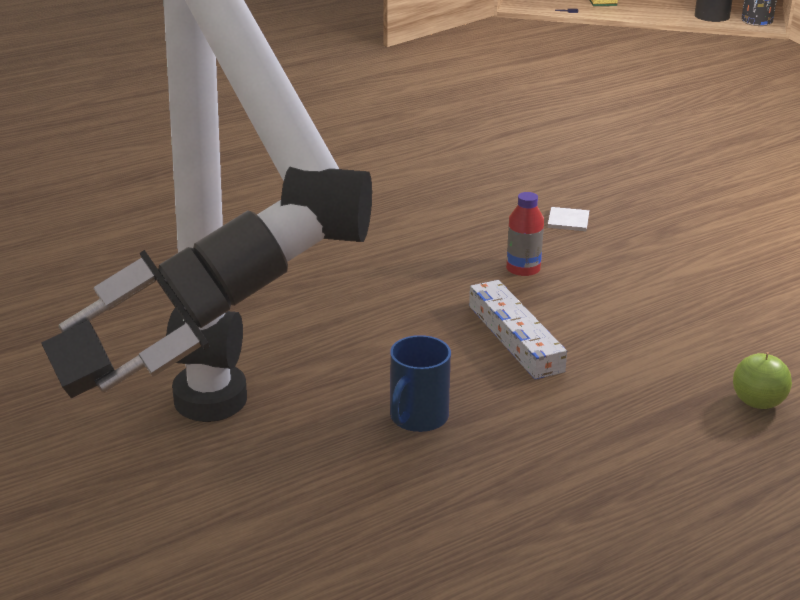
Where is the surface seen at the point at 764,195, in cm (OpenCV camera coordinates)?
(63.8, -18.3, 213.2)

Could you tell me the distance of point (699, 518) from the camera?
140.4cm

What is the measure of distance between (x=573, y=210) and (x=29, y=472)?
1.015 metres

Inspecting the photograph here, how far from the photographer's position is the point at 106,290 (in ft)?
3.849

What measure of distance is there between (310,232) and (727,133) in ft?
4.585

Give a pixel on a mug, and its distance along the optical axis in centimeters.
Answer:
[419, 386], 150.6 centimeters

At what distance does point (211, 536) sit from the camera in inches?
54.06

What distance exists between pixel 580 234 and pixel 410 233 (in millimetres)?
280

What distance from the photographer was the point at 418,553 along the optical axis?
135.1cm

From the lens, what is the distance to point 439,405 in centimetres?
153.2

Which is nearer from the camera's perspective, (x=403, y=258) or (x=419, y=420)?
(x=419, y=420)

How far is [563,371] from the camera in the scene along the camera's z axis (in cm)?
165.6

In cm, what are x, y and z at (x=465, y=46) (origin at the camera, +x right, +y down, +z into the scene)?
(15.0, -58.1, 278.9)

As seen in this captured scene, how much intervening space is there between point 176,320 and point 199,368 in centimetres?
6.8

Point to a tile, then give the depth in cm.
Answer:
[568,219], 203.3 cm

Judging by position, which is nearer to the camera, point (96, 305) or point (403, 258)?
point (96, 305)

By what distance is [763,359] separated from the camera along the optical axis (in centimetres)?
156.6

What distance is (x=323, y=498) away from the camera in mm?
1430

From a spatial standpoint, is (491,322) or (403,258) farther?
(403,258)
